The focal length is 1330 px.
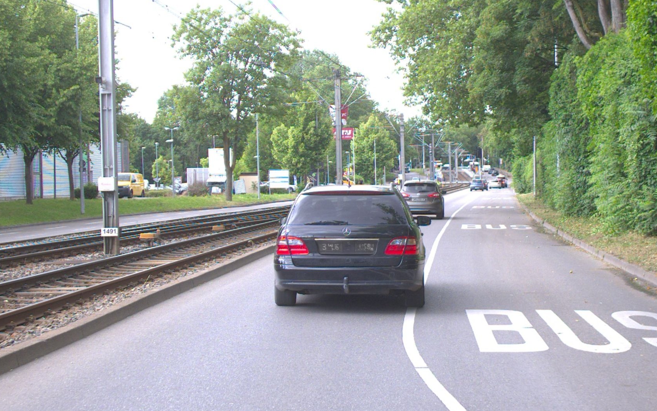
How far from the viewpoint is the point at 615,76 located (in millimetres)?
30185

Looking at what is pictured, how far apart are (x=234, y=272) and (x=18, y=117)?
150ft

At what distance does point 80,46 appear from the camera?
248ft

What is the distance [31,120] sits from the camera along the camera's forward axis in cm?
6609

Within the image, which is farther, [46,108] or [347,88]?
[347,88]

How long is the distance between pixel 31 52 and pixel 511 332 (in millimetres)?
55242

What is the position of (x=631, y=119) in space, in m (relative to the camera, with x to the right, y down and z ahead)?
(6.59, -1.86, 28.97)

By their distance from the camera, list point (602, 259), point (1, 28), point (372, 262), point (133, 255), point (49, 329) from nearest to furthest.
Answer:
point (49, 329) < point (372, 262) < point (602, 259) < point (133, 255) < point (1, 28)

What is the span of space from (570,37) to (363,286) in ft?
106

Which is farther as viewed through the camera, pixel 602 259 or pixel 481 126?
pixel 481 126

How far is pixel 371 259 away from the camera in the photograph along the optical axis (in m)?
14.3

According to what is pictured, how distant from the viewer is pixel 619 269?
2334 cm

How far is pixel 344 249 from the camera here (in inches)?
573

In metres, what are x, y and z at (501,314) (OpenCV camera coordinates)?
(2.00, 1.25, 15.36)

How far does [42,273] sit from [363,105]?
53970mm

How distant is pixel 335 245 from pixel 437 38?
53976mm

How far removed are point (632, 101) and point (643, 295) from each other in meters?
11.4

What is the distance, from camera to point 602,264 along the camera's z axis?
24492 millimetres

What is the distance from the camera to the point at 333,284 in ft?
47.7

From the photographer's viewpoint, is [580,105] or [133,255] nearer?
[133,255]

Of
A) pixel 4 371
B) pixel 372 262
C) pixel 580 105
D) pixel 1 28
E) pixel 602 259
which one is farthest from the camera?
pixel 1 28

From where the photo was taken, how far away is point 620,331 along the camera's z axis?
45.0 feet

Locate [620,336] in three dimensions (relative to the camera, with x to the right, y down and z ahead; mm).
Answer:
(2896, 1285, 13226)
